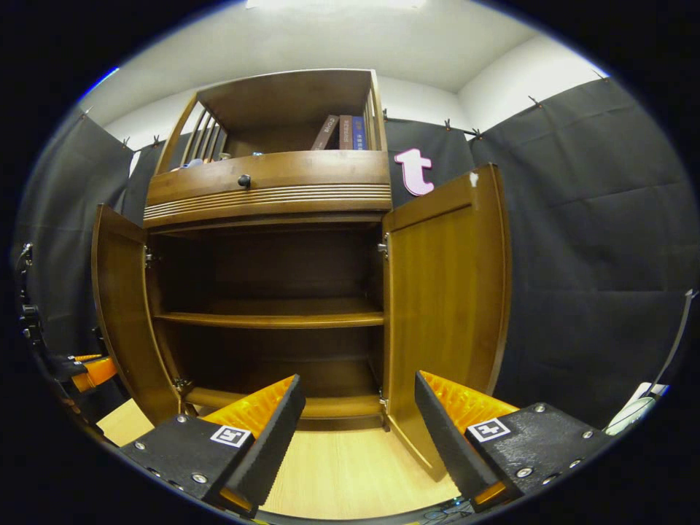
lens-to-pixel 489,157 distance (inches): 45.4
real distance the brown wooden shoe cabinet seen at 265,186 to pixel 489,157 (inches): 55.2
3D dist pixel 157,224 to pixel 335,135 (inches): 25.4
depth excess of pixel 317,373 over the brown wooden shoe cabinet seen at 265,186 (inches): 12.6
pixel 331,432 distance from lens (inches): 19.4
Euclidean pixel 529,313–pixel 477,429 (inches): 48.2
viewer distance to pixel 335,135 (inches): 28.1
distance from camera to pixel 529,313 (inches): 35.7
